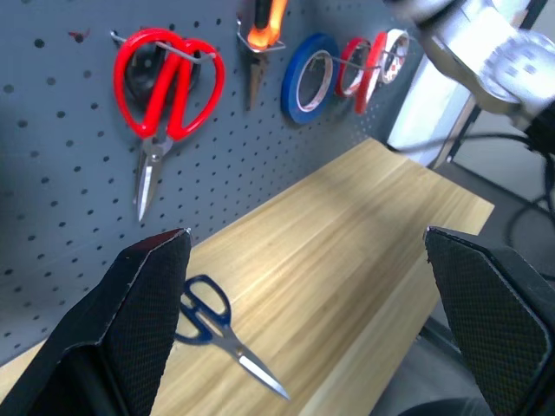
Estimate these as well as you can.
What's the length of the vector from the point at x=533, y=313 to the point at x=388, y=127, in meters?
0.794 m
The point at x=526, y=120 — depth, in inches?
10.9 in
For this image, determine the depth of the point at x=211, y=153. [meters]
0.384 m
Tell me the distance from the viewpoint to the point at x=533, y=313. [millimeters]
61 mm
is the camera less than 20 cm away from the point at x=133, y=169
no
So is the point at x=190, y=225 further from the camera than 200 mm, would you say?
yes
